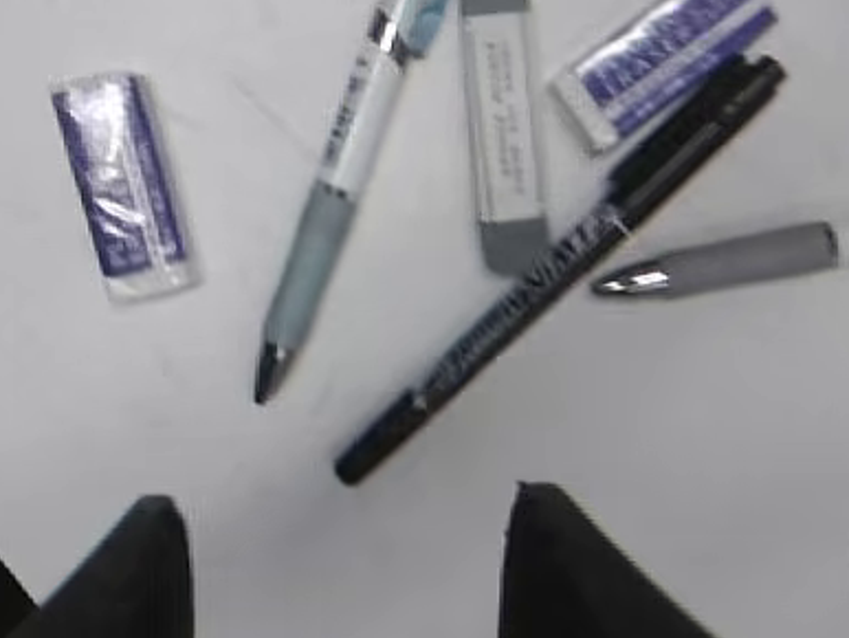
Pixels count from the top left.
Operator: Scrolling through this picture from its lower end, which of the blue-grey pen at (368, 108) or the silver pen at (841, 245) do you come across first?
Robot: the silver pen
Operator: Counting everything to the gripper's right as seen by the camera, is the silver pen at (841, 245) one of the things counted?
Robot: yes
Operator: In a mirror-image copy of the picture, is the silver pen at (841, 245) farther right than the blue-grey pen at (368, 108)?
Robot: no
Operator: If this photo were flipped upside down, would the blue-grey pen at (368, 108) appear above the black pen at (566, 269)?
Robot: no
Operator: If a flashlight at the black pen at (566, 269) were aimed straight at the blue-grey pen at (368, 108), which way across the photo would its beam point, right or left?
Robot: left
